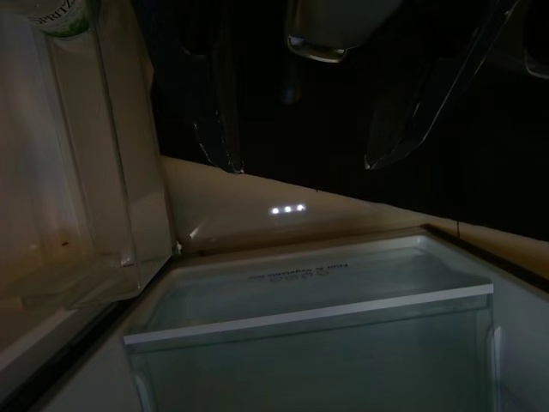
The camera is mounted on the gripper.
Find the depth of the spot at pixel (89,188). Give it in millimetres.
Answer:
Approximately 363 millimetres.
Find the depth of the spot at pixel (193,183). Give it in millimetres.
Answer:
Approximately 653 millimetres.
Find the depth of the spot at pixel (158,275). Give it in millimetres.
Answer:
Approximately 580 millimetres.
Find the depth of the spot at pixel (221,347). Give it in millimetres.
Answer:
Approximately 413 millimetres.
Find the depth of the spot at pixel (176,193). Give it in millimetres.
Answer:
Approximately 657 millimetres.
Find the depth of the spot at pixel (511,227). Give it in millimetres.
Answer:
Approximately 664 millimetres.
